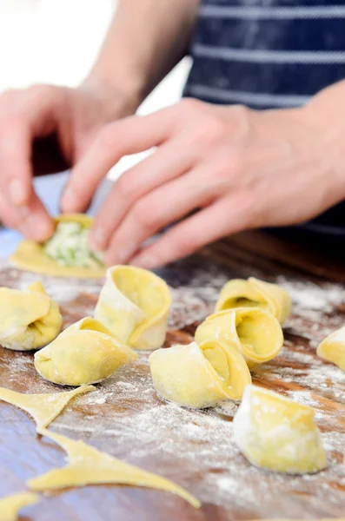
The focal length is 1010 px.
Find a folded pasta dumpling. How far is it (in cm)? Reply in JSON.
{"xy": [82, 355], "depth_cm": 44.2}
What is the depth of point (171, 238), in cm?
58.5
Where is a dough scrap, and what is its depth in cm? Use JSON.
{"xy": [98, 471], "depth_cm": 38.3}
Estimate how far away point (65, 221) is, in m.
0.638
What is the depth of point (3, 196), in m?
0.622
